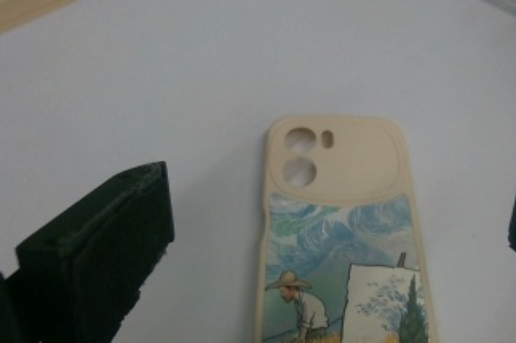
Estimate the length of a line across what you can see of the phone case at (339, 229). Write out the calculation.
Actual size ≈ 8.1 cm
Edge pixels: (264, 229), (419, 229)
Size in pixels = 419 - 264 = 155 px
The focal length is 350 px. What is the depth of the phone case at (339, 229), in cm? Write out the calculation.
Distance = focal length × actual size / size in pixels = 350 × 8.1 / 155 = 18.3 cm
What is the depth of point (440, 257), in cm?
18.6
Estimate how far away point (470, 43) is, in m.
0.274
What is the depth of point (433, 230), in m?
0.194
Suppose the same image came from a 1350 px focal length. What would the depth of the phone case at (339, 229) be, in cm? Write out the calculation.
Distance = focal length × actual size / size in pixels = 1350 × 8.1 / 155 = 70.5 cm
